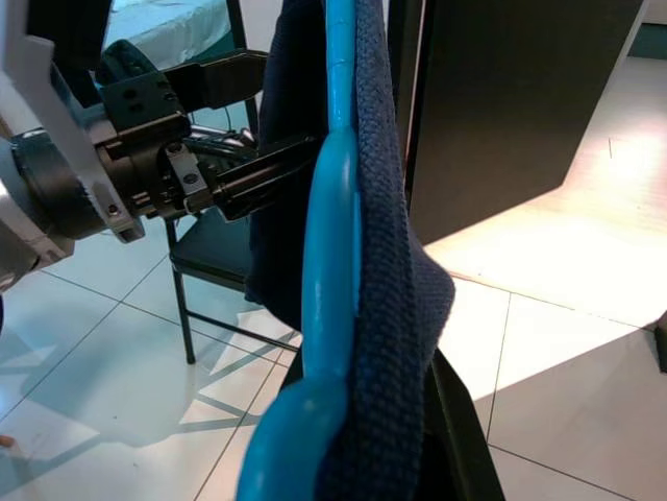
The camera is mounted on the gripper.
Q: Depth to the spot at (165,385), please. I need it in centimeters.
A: 106.0 cm.
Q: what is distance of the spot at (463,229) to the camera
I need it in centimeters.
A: 132.6 cm.
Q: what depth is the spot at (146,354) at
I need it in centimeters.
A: 112.5 cm.
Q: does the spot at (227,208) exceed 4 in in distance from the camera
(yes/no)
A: Yes.
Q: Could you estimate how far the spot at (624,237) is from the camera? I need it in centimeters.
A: 131.6 cm.
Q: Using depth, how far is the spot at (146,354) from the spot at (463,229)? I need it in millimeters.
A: 1008 mm.
